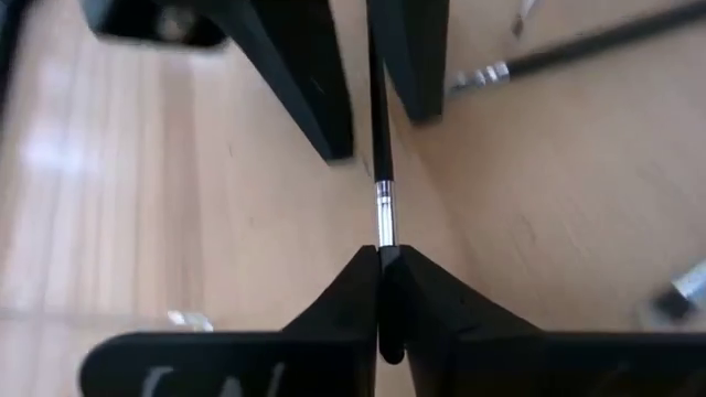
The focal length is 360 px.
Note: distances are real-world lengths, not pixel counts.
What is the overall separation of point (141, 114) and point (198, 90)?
0.055 metres

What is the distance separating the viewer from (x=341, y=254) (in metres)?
0.135

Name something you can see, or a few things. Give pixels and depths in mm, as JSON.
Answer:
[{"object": "single brush", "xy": [381, 210], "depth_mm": 108}]

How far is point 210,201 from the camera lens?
0.179 m

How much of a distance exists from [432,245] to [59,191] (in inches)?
11.30

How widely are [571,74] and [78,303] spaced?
10.67 inches

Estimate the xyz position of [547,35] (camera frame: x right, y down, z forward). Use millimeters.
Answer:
(66, -57, 122)

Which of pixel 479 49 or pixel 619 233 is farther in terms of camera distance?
pixel 479 49

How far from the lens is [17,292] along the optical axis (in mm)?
247

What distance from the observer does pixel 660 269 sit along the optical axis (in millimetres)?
90

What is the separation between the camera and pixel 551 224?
10.5 centimetres

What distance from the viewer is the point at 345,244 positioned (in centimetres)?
13.6

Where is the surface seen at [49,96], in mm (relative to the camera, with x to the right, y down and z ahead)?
(-286, -99, 330)

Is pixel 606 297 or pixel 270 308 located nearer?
pixel 606 297

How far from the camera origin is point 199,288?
0.165 m

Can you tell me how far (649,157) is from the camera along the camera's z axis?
98 millimetres

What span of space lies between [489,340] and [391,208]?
0.200ft

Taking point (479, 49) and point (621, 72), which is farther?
point (479, 49)
